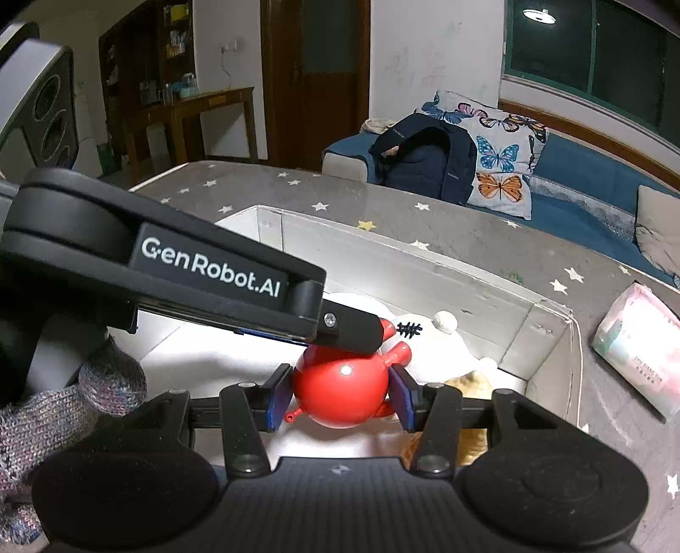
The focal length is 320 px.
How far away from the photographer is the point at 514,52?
148.9 cm

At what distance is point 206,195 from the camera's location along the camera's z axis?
489 mm

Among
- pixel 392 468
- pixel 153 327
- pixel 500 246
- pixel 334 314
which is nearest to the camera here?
pixel 392 468

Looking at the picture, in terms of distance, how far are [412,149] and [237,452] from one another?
1.251 m

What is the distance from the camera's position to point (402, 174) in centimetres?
115.8

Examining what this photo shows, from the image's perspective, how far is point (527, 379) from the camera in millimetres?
206

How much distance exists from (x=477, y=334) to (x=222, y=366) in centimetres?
19.2

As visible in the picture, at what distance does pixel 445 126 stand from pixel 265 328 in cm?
119.5

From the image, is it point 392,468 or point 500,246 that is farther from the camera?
point 500,246

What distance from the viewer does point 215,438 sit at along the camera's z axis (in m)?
0.172

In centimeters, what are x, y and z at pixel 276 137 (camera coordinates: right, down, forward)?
(-49.7, -123.0, 222.3)

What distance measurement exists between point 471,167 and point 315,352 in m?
1.199

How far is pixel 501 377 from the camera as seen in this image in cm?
21.3

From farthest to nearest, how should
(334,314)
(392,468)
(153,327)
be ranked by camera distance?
(153,327)
(334,314)
(392,468)

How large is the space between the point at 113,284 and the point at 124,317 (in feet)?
0.187

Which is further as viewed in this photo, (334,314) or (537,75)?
(537,75)

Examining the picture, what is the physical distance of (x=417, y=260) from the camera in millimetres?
218

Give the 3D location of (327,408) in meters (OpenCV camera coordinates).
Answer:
(-0.005, 0.047, 0.126)

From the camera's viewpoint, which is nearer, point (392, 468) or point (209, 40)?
point (392, 468)

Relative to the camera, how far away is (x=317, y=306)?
0.085 metres

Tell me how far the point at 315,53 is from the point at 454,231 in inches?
89.33

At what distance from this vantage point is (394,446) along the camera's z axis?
6.99 inches

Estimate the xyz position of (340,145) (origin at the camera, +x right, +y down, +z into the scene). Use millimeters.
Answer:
(4, -618, 1214)
